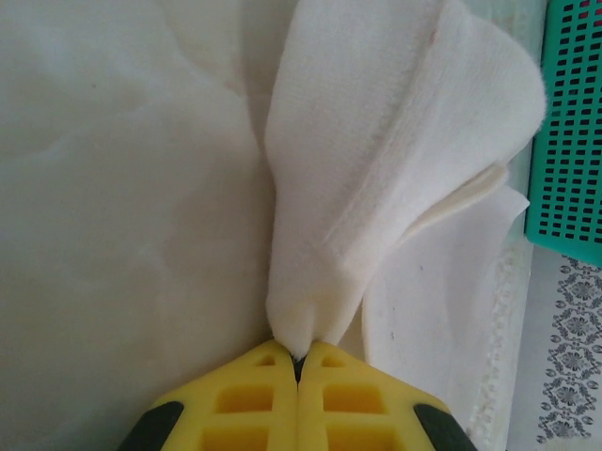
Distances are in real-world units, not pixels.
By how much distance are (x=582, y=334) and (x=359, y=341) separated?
2.192ft

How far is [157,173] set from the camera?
6.5 centimetres

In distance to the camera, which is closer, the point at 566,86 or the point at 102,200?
the point at 102,200

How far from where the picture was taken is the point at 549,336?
623 mm

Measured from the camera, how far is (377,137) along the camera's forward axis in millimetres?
73

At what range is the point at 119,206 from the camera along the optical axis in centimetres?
6.1

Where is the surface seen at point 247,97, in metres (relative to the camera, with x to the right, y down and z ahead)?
(-0.010, -0.028, 0.080)

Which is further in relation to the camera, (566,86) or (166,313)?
(566,86)

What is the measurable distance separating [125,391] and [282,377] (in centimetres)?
2.9

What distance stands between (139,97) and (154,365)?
48mm

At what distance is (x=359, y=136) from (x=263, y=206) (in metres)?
0.028

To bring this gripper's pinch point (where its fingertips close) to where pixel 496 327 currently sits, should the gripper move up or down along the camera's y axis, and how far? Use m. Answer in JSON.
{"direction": "down", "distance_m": 0.069}

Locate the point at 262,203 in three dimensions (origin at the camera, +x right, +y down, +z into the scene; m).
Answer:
(-0.007, -0.006, 0.087)

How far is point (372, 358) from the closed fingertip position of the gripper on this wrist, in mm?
40

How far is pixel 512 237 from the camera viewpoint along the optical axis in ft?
1.292

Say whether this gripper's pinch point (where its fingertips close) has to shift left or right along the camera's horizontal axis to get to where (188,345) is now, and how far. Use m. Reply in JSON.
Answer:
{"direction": "left", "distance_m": 0.022}

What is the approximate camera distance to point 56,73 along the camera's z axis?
0.168 feet

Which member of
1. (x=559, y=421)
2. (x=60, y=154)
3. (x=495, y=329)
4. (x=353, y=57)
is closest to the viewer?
(x=60, y=154)

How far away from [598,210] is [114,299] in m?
0.487

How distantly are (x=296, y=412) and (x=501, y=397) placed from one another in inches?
20.93

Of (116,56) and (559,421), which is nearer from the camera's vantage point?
(116,56)

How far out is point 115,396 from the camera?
0.064 metres

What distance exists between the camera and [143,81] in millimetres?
61

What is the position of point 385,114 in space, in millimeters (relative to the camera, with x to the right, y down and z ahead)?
(18, -22, 72)

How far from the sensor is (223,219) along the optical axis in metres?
0.078

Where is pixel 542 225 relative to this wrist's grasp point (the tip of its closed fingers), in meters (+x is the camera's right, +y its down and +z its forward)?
(0.297, -0.038, 0.346)

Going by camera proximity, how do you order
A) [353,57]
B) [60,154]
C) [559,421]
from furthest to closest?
[559,421] > [353,57] > [60,154]
